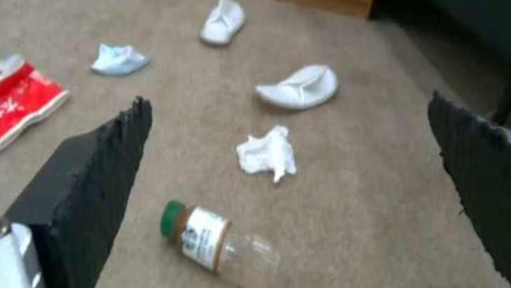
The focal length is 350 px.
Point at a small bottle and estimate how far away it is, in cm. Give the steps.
Location: (241, 258)
Edges: (162, 216), (276, 274)
Apparent span = sqrt((276 - 162)**2 + (274 - 216)**2) = 128 px
Physical span ~ 16.5 cm
Depth = focal length * physical span / apparent span = 350 * 16.5 / 128 = 45.1 cm
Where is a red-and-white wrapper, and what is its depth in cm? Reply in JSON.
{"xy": [14, 96], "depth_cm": 60.3}
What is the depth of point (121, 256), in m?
0.460
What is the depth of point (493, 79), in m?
1.209
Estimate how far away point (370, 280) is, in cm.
51.0
